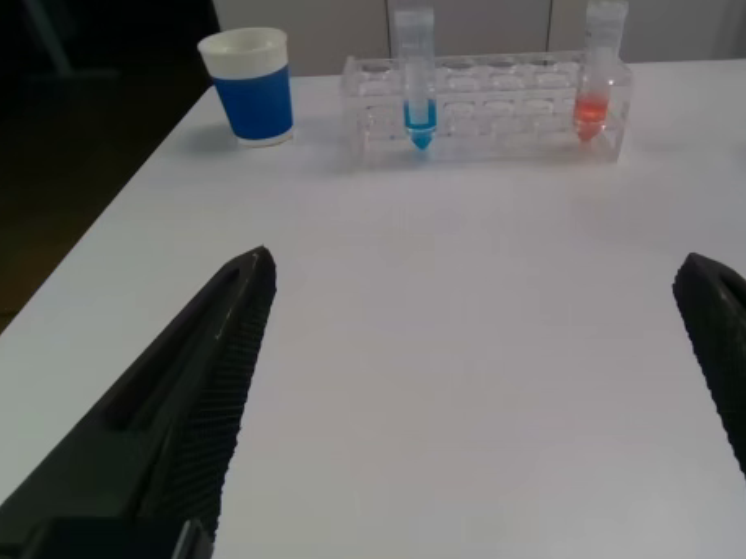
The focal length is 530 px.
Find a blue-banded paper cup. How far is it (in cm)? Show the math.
Location: (245, 52)
Endpoints: (240, 30), (250, 145)
Apparent span = √((250 − 240)² + (145 − 30)²) = 115 px
Real span ≈ 10.5 cm
Distance = focal length × real span ÷ apparent span = 530 × 10.5 ÷ 115 = 48.4 cm
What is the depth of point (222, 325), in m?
0.09
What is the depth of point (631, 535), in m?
0.22
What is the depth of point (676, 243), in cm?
36.9
